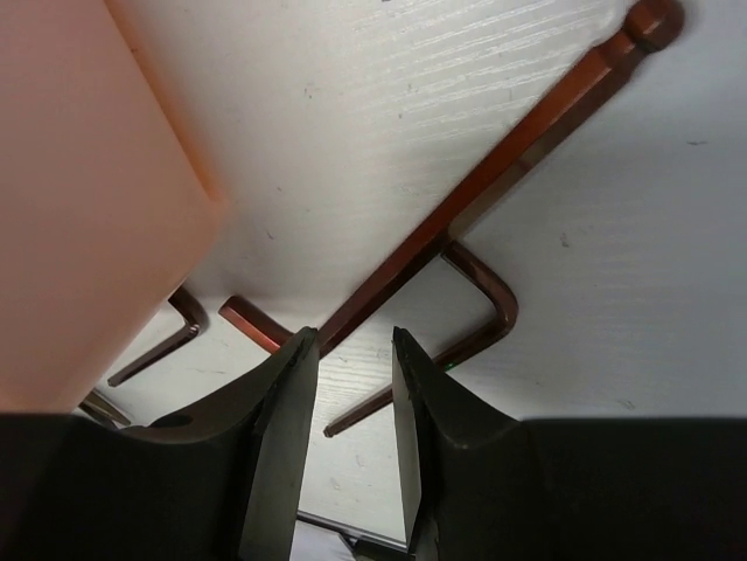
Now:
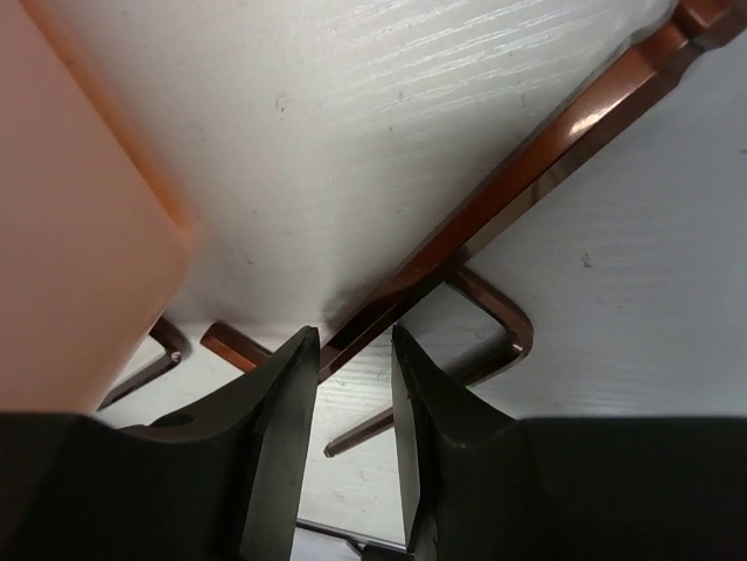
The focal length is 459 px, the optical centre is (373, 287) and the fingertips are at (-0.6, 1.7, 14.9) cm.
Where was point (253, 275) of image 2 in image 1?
[272, 249]
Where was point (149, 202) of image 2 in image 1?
[189, 175]
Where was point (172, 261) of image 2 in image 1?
[199, 235]
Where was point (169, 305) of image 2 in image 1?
[189, 280]
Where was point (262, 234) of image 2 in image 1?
[283, 210]
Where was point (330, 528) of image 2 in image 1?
[324, 520]
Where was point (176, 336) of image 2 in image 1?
[196, 308]
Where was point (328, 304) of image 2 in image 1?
[335, 278]
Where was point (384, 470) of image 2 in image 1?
[381, 455]
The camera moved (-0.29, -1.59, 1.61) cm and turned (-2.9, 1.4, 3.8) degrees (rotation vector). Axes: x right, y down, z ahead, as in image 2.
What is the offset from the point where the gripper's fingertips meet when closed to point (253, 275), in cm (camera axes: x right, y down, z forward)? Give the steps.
Same point in image 1: (272, 249)
Lens distortion: small
Corrected for the turn = (272, 249) rotated by (2.9, -1.4, -3.8) degrees = (257, 232)
Disparity in y = 232 - 275 = -43 px
Pixels from centre = 232 - 287 = -55 px
Depth = (focal length × move down - pixels from centre × move ahead) / disparity = (459 × (-1.59) - (-55) × 1.61) / (-43) = (-729.81 - (-88.55)) / (-43) = -641.26 / (-43) = 14.9 cm
Right of the camera = (x - centre x) × depth / focal length = (253 - 373) × 14.9 / 459 = -3.9 cm
Down from the camera = (y - centre y) × depth / focal length = (275 - 287) × 14.9 / 459 = -0.4 cm
From the fingertips = (right, down, depth) - fingertips = (-3.9, -0.4, 14.9) - (-0.6, 1.7, 14.9) = (-3.3, -2.1, 0.0) cm
Between the fingers? no
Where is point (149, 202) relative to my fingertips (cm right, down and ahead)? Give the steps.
Same point in image 1: (189, 175)
Lens distortion: small
Corrected for the turn = (189, 175) rotated by (2.9, -1.4, -3.8) degrees = (165, 162)
Disparity in y = 162 - 202 = -40 px
Pixels from centre = 162 - 287 = -125 px
Depth = (focal length × move down - pixels from centre × move ahead) / disparity = (459 × (-1.59) - (-125) × 1.61) / (-40) = (-729.81 - (-201.25)) / (-40) = -528.56 / (-40) = 13.2 cm
Right of the camera = (x - centre x) × depth / focal length = (149 - 373) × 13.2 / 459 = -6.4 cm
Down from the camera = (y - centre y) × depth / focal length = (202 - 287) × 13.2 / 459 = -2.4 cm
From the fingertips = (right, down, depth) - fingertips = (-6.4, -2.4, 13.2) - (-0.6, 1.7, 14.9) = (-5.8, -4.1, -1.7) cm
Between the fingers? no
